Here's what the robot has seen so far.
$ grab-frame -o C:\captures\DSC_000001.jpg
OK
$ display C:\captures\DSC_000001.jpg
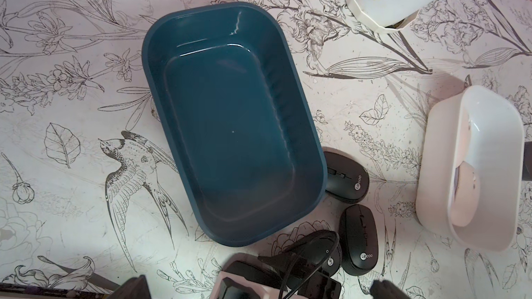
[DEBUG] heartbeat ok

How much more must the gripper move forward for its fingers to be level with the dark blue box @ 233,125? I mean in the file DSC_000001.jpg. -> I'd say 0.245 m.
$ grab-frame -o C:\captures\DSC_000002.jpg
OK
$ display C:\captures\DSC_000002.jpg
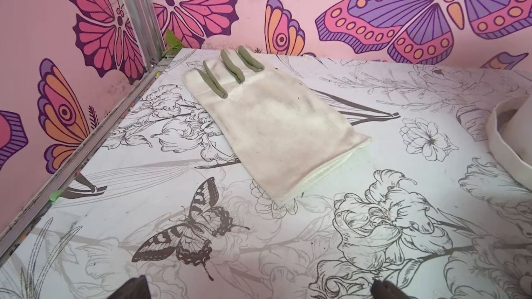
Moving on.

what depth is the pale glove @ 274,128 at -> Roughly 0.272 m.
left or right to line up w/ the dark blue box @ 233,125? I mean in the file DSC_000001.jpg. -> Left, no doubt.
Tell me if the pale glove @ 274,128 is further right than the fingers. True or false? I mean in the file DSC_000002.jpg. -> True
